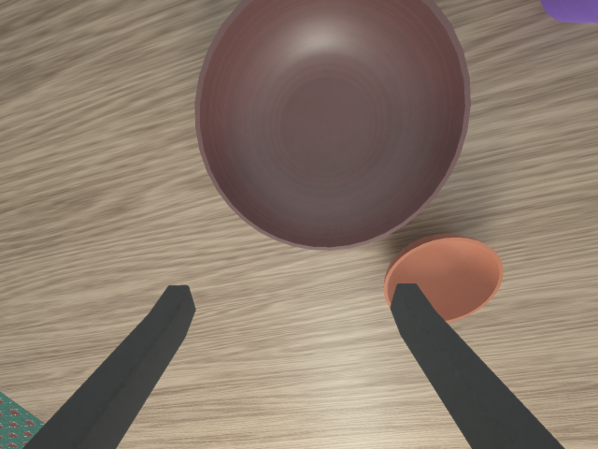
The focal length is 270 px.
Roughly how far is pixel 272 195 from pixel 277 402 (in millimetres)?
341

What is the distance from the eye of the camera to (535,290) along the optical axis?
269 millimetres

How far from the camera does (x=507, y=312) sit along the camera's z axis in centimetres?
28.5

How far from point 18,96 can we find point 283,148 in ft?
0.67

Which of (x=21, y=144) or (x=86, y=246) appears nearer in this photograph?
(x=21, y=144)

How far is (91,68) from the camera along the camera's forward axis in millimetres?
190

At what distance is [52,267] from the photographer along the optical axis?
28.5cm

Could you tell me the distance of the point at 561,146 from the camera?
200mm

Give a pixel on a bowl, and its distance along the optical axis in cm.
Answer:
(332, 116), 19.4 cm

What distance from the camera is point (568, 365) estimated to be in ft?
1.06

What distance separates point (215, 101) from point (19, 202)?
0.23 metres

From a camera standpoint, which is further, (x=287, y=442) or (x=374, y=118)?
(x=287, y=442)

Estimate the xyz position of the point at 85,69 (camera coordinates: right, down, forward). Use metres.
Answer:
(-0.153, -0.111, 0.191)

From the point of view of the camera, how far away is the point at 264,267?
10.66 inches

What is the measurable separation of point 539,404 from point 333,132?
46.9 cm

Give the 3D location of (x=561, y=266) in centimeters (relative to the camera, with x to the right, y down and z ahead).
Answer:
(24.9, 3.9, 25.3)

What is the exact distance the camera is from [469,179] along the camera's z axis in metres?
0.22

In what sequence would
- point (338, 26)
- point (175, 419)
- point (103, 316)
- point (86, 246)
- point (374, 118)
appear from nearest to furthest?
point (338, 26), point (374, 118), point (86, 246), point (103, 316), point (175, 419)
